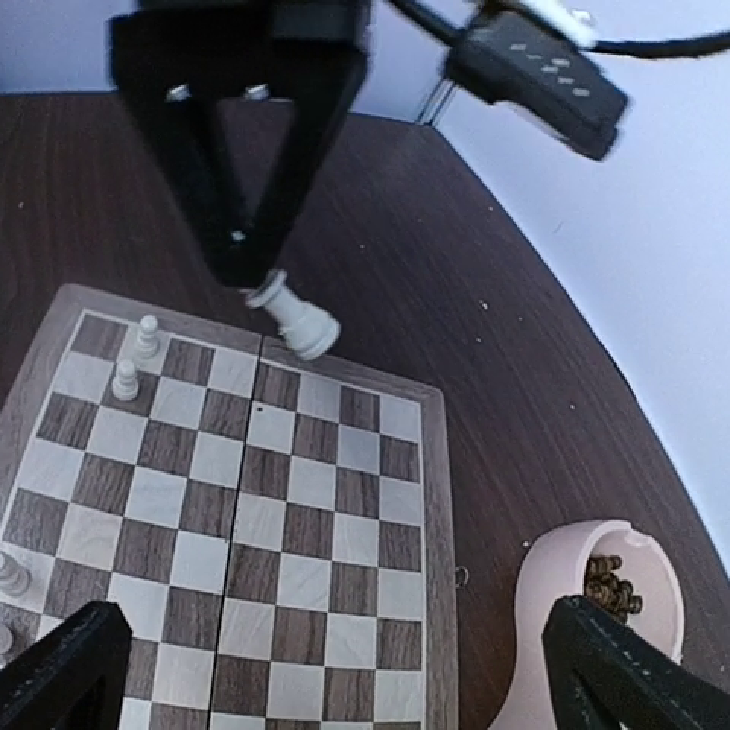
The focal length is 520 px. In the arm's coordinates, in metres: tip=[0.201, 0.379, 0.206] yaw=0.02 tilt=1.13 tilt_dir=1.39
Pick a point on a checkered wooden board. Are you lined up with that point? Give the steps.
Checkered wooden board: at (242, 505)
Spot straight below the gripper: (208, 677)
Offset right in the picture ≈ 0.012 m
Offset up in the picture ≈ 0.097 m
Picture right, in the arm's axes = (cos(yaw), sin(yaw)) = (cos(0.02), sin(0.02)) = (1.000, 0.020)
Picture up, in the arm's axes = (-sin(yaw), cos(yaw)) = (-0.020, 1.000)
Move = offset right * picture right + offset up * picture up = 0.012 * (1.000, 0.020) + 0.097 * (-0.020, 1.000) = (0.010, 0.097) m
Goal = tip + move = (0.201, 0.379) + (0.010, 0.097) = (0.211, 0.476) m
Distance to move = sqrt(0.010^2 + 0.097^2) = 0.098 m
Lined up (within 0.02 m)? 0.098 >= 0.02, so no
